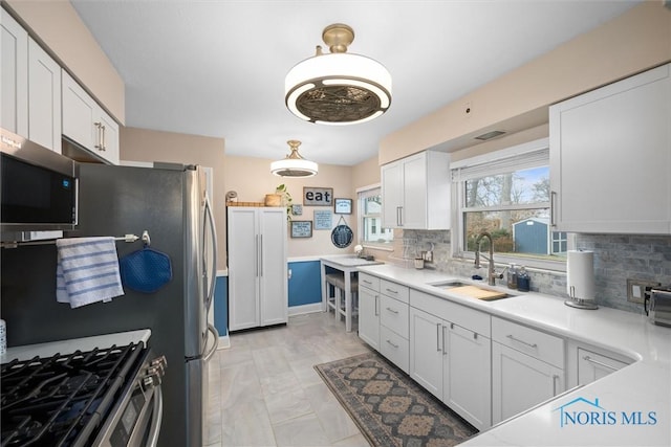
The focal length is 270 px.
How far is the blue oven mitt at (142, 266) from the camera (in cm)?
133.0
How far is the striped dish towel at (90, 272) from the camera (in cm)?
111.7
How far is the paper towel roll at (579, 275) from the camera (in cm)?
163.8
